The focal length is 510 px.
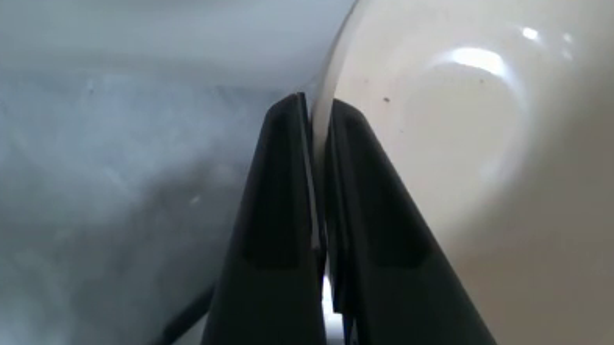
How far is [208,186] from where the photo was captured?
809 mm

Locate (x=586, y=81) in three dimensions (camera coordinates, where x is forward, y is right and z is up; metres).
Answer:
(0.178, 0.096, 0.032)

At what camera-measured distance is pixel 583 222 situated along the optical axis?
179 mm

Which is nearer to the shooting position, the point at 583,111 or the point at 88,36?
the point at 583,111

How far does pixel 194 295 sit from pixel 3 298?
0.279 metres

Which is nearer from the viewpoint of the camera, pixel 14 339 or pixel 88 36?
pixel 88 36

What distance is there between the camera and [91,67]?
2.052 ft

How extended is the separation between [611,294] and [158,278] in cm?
72.3

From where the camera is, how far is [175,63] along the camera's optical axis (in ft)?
1.918

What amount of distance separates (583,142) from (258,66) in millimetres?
451

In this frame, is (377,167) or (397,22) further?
(397,22)

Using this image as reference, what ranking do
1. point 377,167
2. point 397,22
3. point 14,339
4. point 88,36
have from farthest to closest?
1. point 14,339
2. point 88,36
3. point 397,22
4. point 377,167

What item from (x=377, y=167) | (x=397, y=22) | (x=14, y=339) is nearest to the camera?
(x=377, y=167)

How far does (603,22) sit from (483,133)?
2.04 inches

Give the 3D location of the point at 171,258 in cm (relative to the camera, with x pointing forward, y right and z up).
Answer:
(80.0, -21.6, -13.5)

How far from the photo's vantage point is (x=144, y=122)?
2.549 ft

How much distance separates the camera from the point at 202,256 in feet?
2.668

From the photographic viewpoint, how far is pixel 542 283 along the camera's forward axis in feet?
0.570

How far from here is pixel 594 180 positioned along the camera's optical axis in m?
0.180

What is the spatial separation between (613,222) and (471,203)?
0.045 meters

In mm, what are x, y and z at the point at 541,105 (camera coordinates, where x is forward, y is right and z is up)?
(183, 83, 24)

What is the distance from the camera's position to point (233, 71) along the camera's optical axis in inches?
24.18

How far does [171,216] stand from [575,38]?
2.306ft
